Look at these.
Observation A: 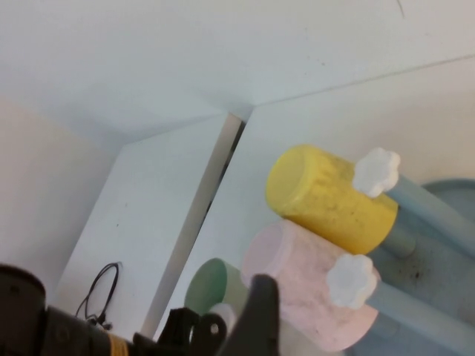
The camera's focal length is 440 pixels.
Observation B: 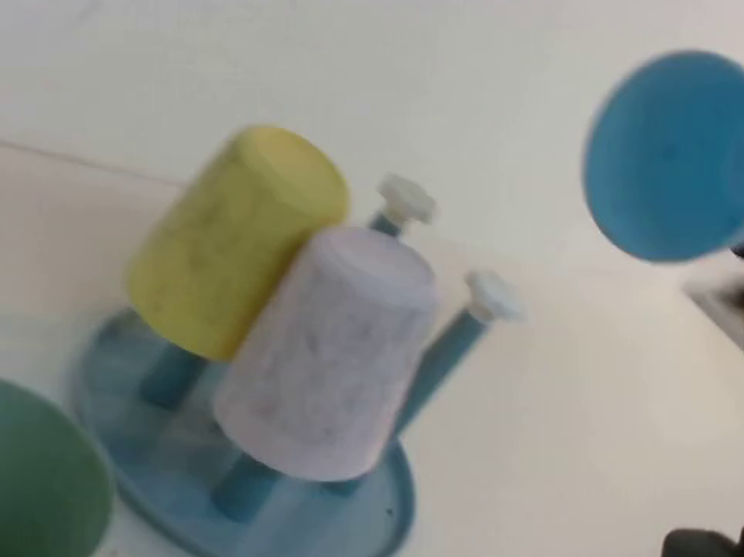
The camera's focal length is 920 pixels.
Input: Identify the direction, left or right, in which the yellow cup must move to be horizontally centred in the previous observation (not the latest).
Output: left
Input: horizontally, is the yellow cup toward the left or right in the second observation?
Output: left
